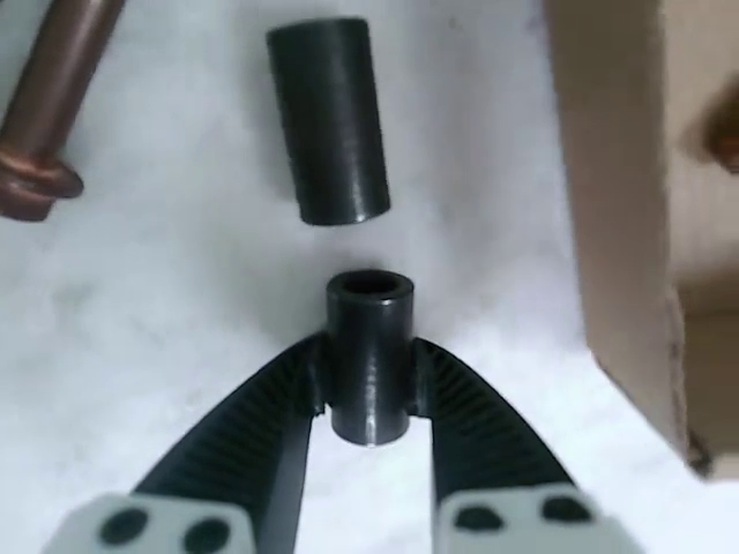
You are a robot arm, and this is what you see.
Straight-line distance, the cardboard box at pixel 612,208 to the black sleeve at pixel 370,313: six centimetres.
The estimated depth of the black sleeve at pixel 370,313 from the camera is twelve centimetres.
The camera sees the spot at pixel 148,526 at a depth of seven centimetres.
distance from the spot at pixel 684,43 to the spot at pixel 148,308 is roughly fifteen centimetres
